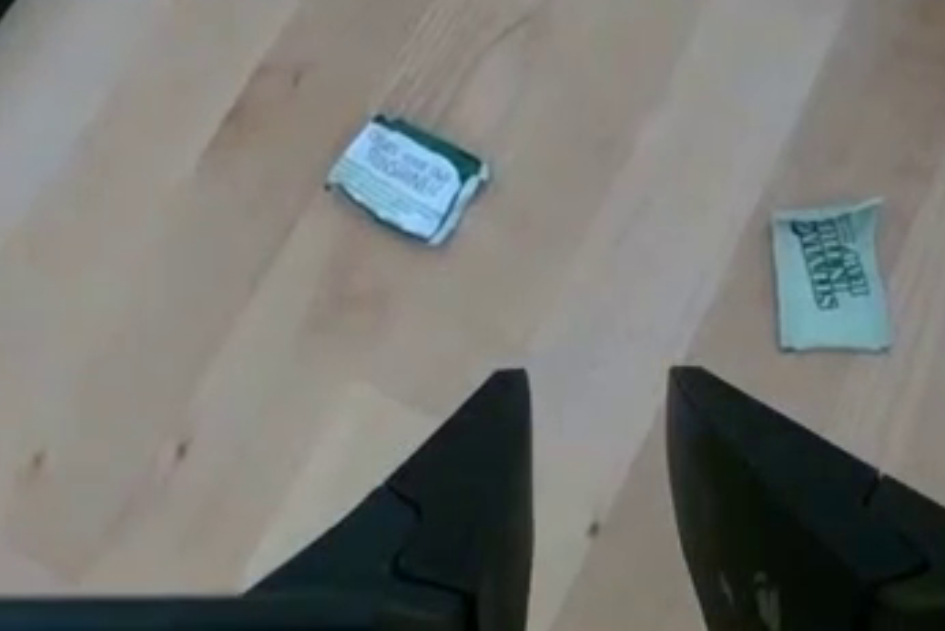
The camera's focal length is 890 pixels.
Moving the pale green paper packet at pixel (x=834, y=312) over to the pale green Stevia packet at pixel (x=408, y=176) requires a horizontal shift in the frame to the left.
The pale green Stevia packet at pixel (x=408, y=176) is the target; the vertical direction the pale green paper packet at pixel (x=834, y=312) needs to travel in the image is up.
